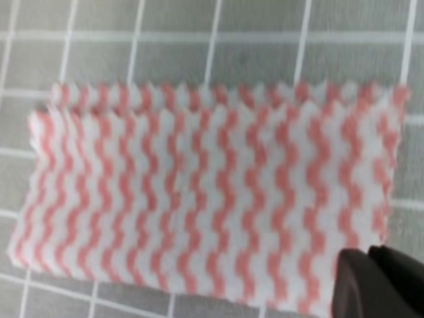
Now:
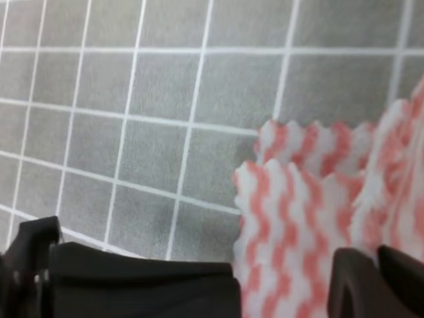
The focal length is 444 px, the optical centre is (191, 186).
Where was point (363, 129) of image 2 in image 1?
[114, 87]
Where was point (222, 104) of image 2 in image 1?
[23, 74]
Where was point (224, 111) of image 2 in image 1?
[24, 79]
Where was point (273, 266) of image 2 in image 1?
[60, 191]
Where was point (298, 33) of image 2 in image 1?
[74, 21]
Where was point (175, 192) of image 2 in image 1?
out of view
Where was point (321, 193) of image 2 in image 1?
[88, 132]
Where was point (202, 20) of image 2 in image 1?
[7, 10]
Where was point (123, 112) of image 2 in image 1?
out of view
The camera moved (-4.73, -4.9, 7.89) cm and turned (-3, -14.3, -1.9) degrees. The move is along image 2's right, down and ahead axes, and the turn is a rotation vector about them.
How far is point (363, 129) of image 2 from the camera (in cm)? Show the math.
Same point in image 1: (114, 87)
Lens distortion: small
With the camera's turn undone = (114, 87) rotated by (3, 14.3, 1.9) degrees = (229, 63)
Parallax in x = 229 - 363 = -134 px
Pixels from centre = 229 - 191 = 38 px
Depth = (focal length * move right - pixels from centre * move ahead) / parallax = (444 * (-4.73) - 38 * 7.89) / (-134) = (-2100.12 - 299.82) / (-134) = -2399.94 / (-134) = 17.9 cm
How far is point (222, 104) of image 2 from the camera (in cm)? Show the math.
Same point in image 1: (23, 74)
Lens distortion: small
With the camera's turn undone = (23, 74) rotated by (3, 14.3, 1.9) degrees = (143, 53)
Parallax in x = 143 - 222 = -79 px
Pixels from centre = 143 - 191 = -48 px
Depth = (focal length * move right - pixels from centre * move ahead) / parallax = (444 * (-4.73) - (-48) * 7.89) / (-79) = (-2100.12 - (-378.72)) / (-79) = -1721.4 / (-79) = 21.8 cm
